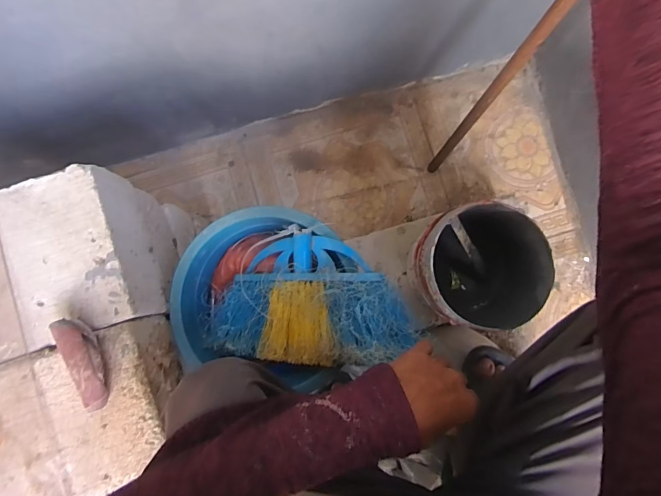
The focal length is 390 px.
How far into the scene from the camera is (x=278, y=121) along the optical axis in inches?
34.42

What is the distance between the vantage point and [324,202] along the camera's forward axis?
33.77 inches

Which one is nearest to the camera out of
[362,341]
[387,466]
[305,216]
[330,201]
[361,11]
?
[362,341]

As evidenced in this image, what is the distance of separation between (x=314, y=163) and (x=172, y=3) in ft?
1.42

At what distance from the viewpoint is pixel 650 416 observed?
0.22 meters

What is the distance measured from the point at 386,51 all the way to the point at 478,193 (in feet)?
1.16

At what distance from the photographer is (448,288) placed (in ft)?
2.63

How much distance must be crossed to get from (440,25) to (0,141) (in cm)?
81.0

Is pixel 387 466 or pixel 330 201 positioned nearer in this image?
pixel 387 466

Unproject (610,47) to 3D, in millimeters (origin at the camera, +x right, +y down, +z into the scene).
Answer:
(228, -163, 316)

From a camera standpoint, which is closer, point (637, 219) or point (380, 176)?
point (637, 219)

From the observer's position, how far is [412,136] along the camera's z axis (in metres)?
0.87

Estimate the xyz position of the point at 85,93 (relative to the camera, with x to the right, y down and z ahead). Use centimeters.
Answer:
(-39.8, -25.1, 63.0)

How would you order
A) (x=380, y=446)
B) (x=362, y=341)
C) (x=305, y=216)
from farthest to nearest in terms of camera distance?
(x=305, y=216) → (x=362, y=341) → (x=380, y=446)

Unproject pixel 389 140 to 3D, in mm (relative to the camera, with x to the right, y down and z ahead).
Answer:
(132, -241, 867)

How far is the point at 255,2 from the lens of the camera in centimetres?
51.6

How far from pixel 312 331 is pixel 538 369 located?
0.26 metres

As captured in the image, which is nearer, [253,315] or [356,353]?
[356,353]

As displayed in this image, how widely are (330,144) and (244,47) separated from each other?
31.0 cm

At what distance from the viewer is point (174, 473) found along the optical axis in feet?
1.01

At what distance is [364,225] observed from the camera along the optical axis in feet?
2.79

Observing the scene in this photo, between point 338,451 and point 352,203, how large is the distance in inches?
24.58

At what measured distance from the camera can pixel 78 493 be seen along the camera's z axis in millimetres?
431
